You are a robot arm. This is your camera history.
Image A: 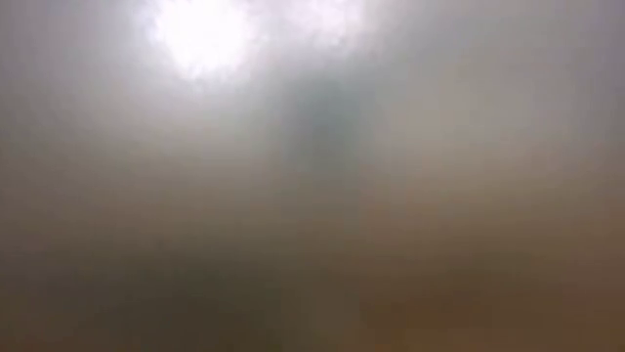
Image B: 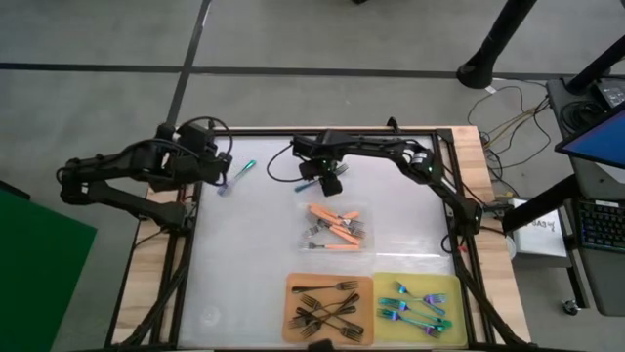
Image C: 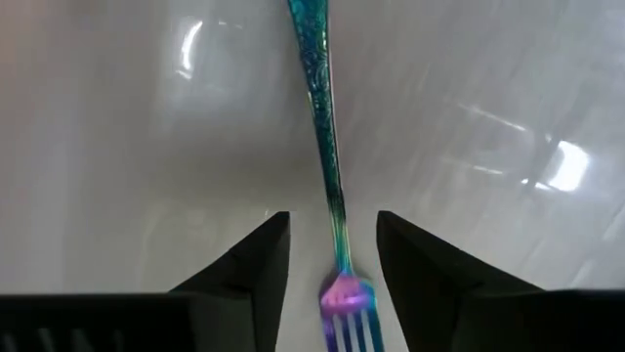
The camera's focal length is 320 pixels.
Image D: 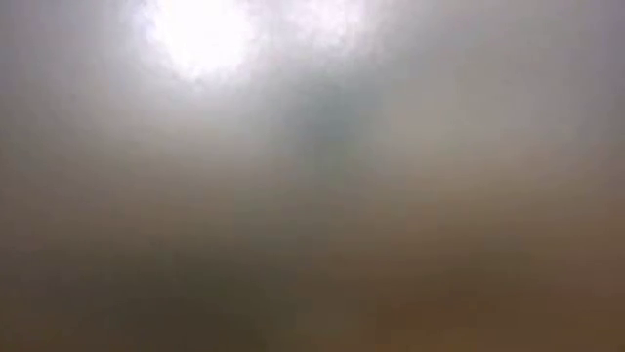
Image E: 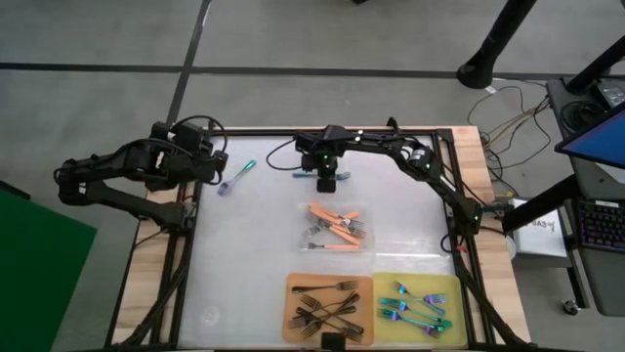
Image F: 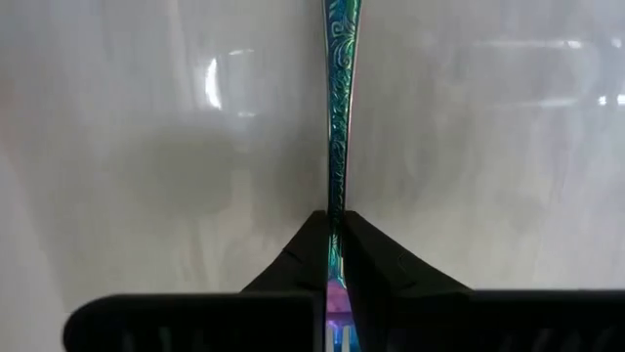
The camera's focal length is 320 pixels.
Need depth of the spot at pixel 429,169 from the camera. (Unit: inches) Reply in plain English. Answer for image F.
Somewhere near 4.5 inches.
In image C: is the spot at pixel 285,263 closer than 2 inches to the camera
No
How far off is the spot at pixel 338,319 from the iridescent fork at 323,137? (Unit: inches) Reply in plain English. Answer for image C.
My estimate is 3.2 inches.
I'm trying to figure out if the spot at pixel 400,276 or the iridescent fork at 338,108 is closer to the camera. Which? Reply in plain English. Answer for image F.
I'd say the spot at pixel 400,276.
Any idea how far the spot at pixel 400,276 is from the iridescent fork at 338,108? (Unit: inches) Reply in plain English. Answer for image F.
Roughly 2.2 inches in a straight line.
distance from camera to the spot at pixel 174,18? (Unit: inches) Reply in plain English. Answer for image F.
3.8 inches from the camera.
